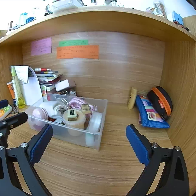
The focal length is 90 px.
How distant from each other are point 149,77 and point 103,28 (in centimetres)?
30.5

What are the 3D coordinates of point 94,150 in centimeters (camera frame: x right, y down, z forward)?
(-0.8, 14.8, 23.0)

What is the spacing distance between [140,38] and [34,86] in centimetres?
52.3

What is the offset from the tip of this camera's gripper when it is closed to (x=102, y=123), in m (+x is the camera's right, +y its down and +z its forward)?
(0.023, 0.023, 0.101)

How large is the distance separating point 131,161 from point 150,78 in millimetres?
368

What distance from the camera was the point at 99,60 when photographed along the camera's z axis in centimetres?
39.8

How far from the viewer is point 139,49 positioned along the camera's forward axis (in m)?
0.348

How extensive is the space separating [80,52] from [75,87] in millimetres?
183

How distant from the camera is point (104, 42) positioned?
35.8 cm

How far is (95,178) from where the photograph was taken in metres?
0.156

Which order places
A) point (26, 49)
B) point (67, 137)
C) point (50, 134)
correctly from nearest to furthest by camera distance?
point (50, 134) → point (67, 137) → point (26, 49)

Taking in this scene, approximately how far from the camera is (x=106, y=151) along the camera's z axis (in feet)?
0.760

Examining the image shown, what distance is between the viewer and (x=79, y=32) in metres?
0.341

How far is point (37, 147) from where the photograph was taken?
5.9 cm

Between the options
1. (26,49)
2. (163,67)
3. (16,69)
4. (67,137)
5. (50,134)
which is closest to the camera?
(50,134)

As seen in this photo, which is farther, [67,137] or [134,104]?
[134,104]

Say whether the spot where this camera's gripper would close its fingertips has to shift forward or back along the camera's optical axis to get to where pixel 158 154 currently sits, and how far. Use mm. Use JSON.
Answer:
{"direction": "back", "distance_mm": 75}

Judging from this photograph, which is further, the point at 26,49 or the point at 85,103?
the point at 26,49

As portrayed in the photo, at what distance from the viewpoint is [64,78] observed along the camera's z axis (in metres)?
0.452

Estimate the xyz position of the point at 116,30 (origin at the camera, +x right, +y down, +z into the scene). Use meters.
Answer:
(0.083, -0.281, 0.313)

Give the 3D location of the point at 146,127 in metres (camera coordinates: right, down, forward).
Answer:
(0.192, 0.114, 0.320)

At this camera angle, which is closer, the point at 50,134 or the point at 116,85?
the point at 50,134

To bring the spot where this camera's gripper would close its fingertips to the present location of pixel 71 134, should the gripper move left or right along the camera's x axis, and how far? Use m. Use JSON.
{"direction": "left", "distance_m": 0.055}

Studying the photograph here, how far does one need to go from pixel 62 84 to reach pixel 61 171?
1.110 ft

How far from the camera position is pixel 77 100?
13.07 inches

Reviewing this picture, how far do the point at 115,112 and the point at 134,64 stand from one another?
9.18 inches

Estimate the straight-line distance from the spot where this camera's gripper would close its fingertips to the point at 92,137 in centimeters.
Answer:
9.6
